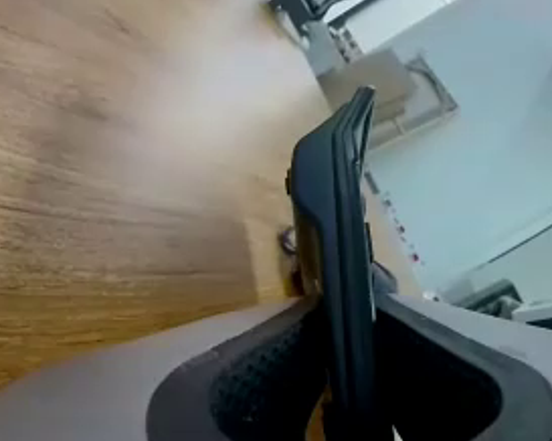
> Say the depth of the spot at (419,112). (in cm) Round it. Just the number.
237
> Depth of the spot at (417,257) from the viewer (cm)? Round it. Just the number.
245
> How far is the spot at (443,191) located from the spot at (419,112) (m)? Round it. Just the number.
0.74
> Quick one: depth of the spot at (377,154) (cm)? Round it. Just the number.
261
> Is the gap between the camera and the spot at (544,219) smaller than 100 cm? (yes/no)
no
